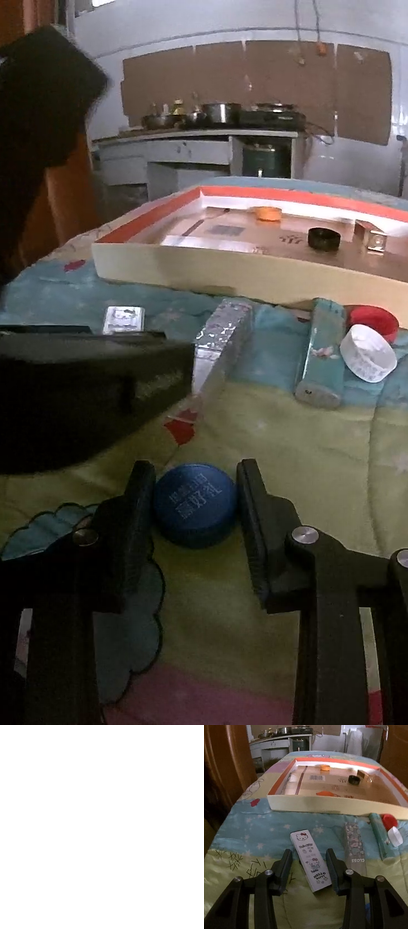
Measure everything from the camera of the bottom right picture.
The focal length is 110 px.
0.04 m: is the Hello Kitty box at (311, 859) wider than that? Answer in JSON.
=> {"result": false}
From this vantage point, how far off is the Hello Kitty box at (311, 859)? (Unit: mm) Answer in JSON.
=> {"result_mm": 113}
